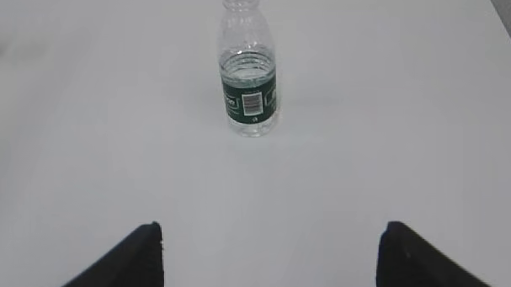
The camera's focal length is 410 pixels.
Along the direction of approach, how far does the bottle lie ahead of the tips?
The forward distance from the fingertips along the tool axis to the bottle is 30.5 centimetres.
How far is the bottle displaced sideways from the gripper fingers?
The lateral move that lines the hand up with the bottle is 1.4 centimetres to the left.
